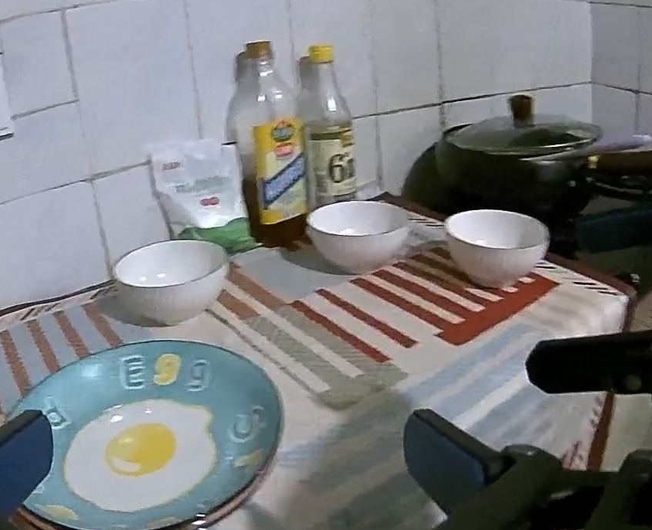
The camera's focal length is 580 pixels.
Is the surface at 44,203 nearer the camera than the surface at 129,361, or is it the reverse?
surface at 129,361
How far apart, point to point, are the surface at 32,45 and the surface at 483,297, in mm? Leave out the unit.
556
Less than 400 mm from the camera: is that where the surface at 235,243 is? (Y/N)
N
